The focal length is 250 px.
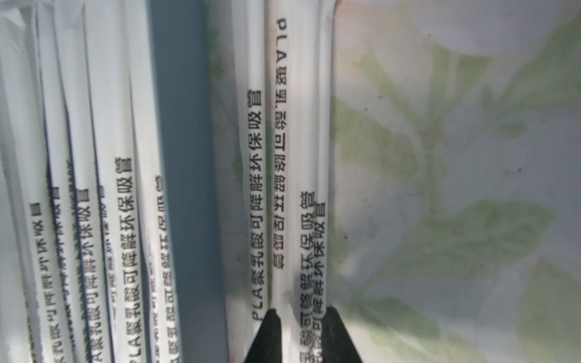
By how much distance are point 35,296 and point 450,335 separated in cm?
18.8

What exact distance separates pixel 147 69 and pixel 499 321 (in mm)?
167

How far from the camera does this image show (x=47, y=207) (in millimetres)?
117

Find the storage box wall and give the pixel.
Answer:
[171,94]

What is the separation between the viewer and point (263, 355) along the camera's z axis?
0.247 feet

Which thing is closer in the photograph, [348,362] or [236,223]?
[348,362]

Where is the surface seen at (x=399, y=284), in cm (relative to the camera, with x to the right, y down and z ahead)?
(4.4, 3.9, 10.5)

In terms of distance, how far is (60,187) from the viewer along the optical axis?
115 millimetres

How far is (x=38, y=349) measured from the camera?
5.14 inches

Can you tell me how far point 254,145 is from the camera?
0.104 meters

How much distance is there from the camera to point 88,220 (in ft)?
0.378

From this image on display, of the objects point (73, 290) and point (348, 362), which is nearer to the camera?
point (348, 362)

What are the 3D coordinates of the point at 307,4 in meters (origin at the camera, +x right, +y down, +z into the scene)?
(0.006, -0.061, 0.091)

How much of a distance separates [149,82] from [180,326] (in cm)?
8.5

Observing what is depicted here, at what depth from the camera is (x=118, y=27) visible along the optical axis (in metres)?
0.100

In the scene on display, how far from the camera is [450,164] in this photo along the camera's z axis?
9.5 centimetres

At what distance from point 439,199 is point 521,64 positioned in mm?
51

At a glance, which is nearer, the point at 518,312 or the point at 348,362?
the point at 348,362
